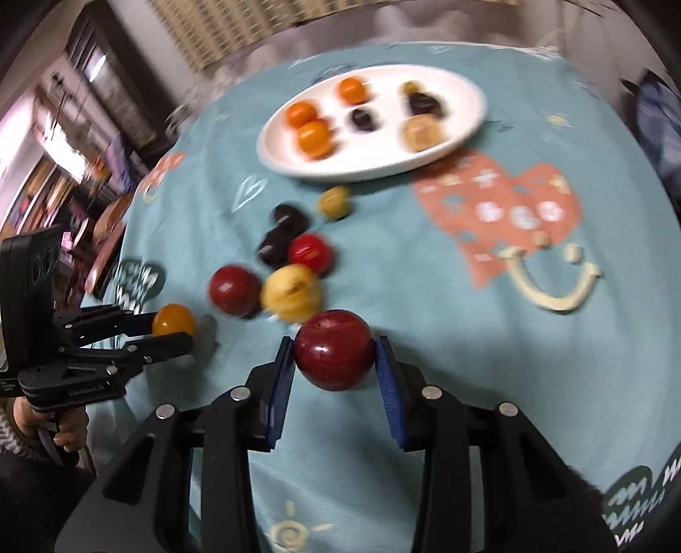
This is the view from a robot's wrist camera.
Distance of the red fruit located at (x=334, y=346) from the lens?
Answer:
10.9 centimeters.
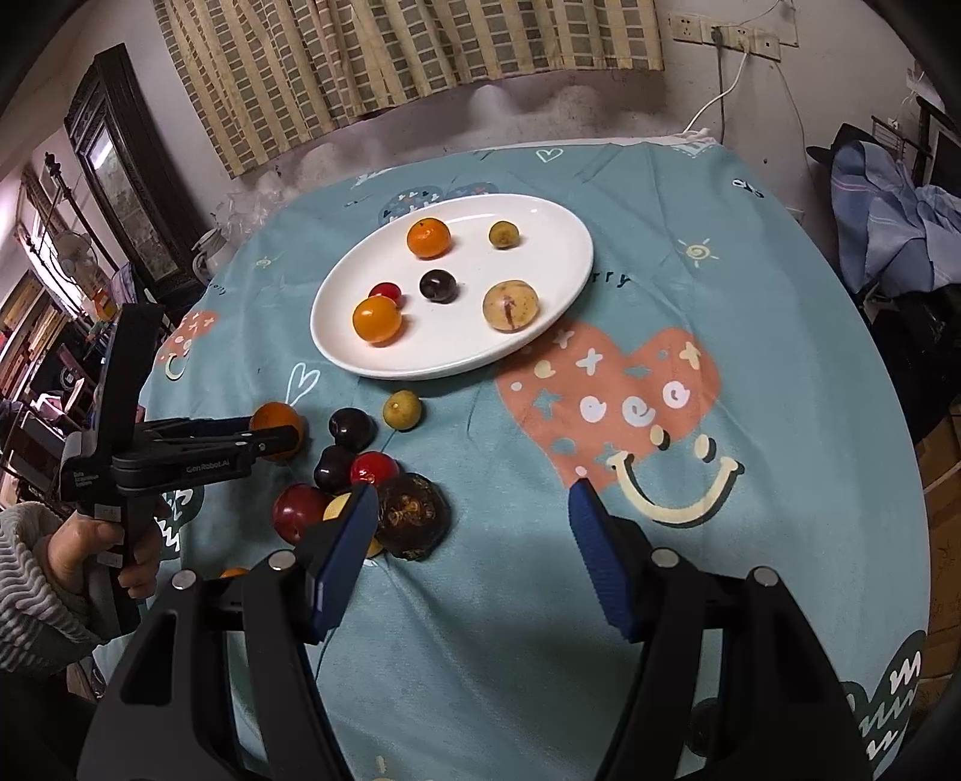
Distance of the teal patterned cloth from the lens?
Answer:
15.1 centimeters.
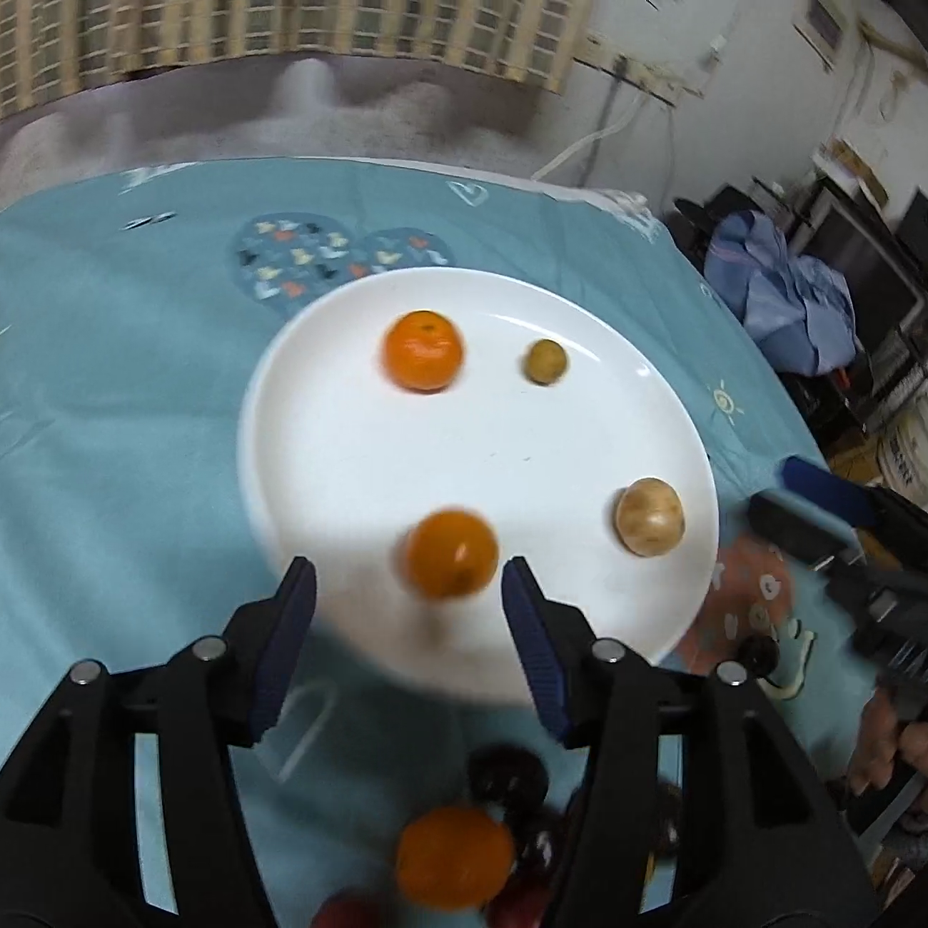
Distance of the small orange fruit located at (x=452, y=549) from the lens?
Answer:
16.1 centimeters.
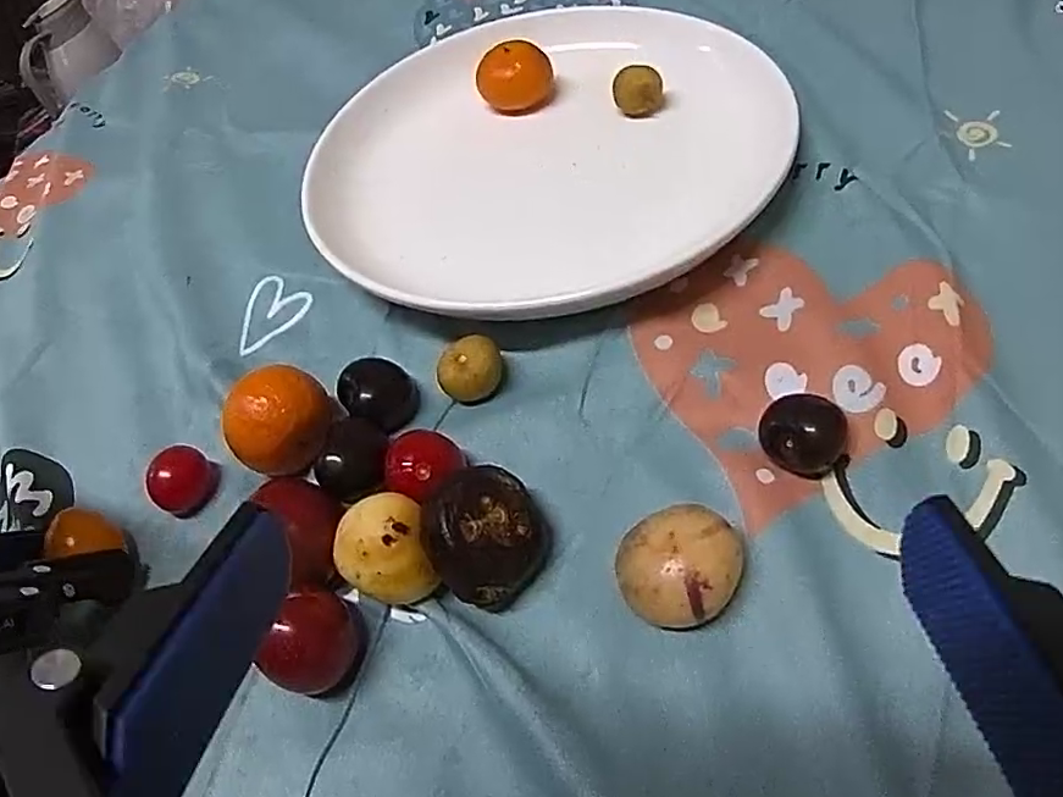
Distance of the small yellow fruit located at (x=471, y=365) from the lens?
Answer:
29.4 centimeters.
